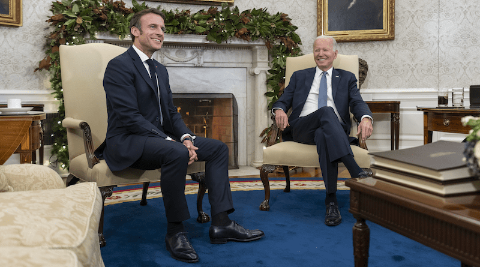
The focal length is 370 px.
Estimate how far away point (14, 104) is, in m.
2.21
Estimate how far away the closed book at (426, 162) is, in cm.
100.6
